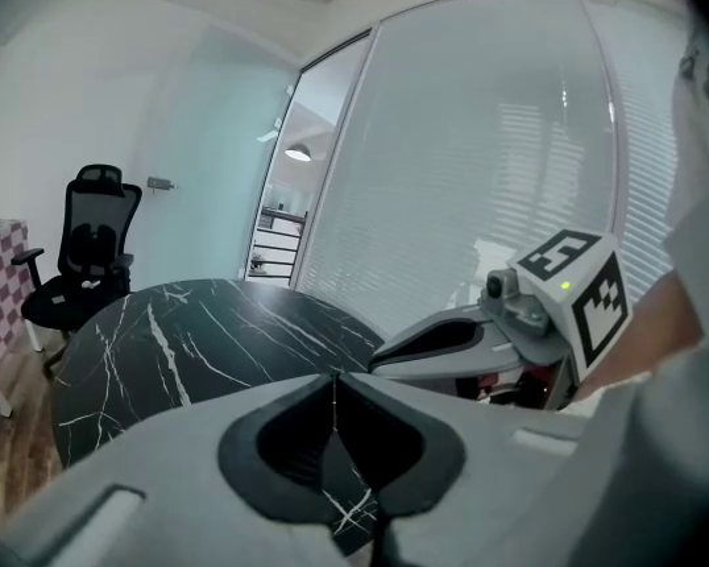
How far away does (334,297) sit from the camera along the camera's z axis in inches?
36.34

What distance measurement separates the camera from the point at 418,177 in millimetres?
657

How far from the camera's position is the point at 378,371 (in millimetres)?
139

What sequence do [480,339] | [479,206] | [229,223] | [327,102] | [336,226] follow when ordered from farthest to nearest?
1. [327,102]
2. [229,223]
3. [336,226]
4. [479,206]
5. [480,339]

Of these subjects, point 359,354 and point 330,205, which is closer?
point 359,354

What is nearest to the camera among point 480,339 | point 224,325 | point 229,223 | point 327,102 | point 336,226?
point 480,339

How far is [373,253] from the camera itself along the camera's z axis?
78.8cm

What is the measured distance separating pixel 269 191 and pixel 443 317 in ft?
7.294

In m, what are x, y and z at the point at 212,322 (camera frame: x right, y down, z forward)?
(-0.363, 0.104, 0.435)

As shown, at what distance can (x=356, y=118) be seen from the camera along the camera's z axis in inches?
32.81

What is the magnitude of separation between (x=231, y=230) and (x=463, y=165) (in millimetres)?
1759

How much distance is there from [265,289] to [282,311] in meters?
0.170

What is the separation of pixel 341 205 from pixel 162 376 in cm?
89.5

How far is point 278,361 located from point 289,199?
6.925ft

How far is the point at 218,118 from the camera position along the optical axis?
3.467 ft

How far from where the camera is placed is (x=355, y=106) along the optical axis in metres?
0.837

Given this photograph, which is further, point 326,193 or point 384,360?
point 326,193

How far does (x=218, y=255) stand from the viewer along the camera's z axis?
1528 millimetres

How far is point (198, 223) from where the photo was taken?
1.303 metres

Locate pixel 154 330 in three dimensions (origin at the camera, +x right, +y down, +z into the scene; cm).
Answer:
(-44.6, 11.2, 31.7)

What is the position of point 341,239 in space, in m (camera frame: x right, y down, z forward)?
(-0.056, -0.203, 0.896)

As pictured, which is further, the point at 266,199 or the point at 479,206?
the point at 266,199

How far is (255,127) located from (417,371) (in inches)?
79.85
